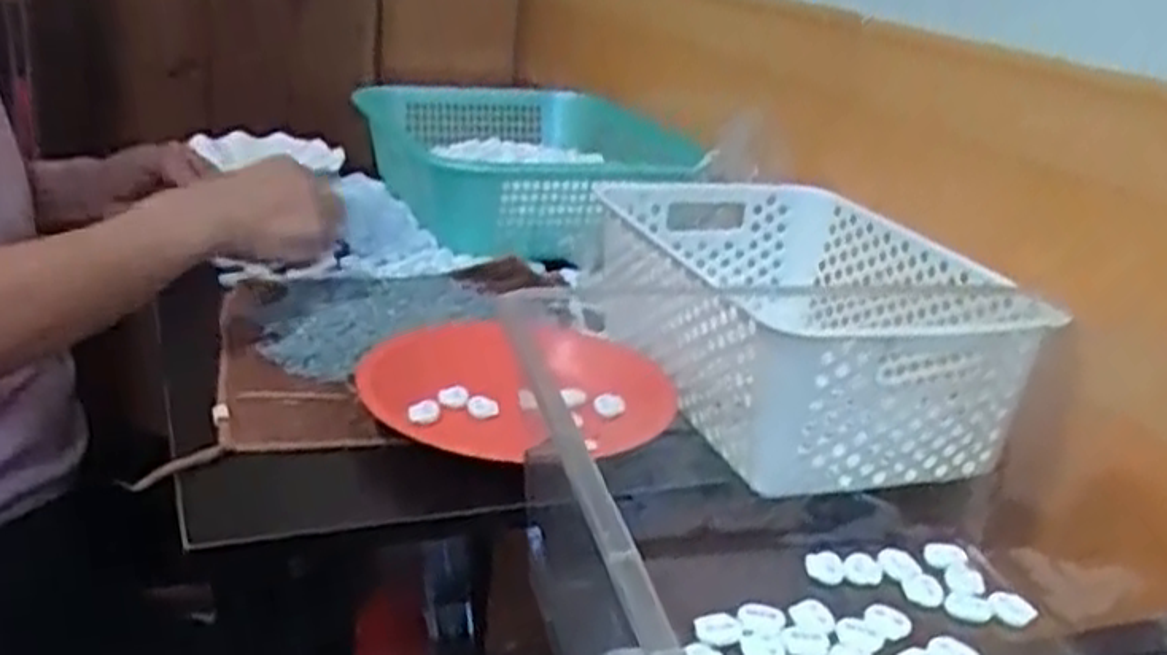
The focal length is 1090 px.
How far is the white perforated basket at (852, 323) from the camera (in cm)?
76.4
